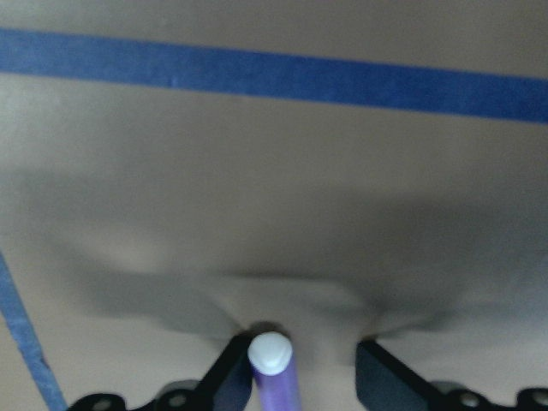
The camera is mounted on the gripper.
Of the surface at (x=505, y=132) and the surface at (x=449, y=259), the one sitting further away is the surface at (x=449, y=259).
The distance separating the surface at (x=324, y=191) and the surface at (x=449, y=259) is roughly 4.5 cm.
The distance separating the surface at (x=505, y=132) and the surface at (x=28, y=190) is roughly 12.6 cm.
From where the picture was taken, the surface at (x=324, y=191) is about 10.6 cm away.
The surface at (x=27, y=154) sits 10.4 cm from the camera.
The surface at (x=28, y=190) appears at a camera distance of 11.1 cm.
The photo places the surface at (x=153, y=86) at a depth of 9.2 cm.
